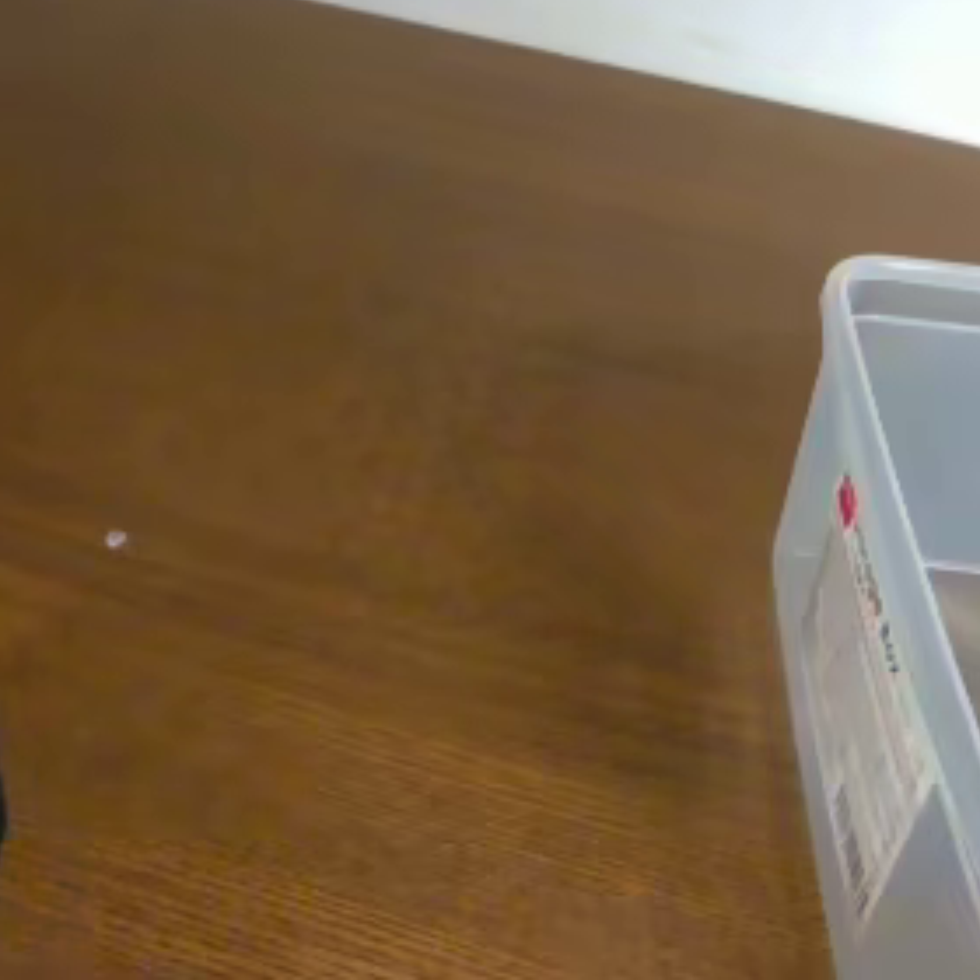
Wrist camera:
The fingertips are 16 centimetres off the table.
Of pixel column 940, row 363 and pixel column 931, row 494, pixel column 931, row 494 is lower.
